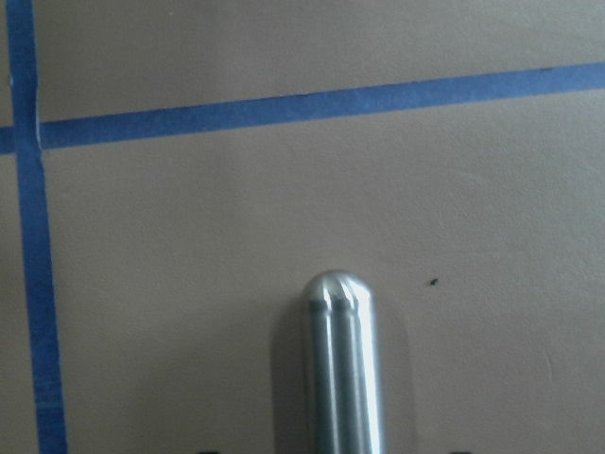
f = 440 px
The range from the camera to the surface at (3, 254) is 15.2 centimeters.
In camera coordinates, the surface at (49, 276) has a depth of 15.2 centimeters.
A straight line from the surface at (3, 254) to the surface at (89, 329) would be 4.0 centimeters long.
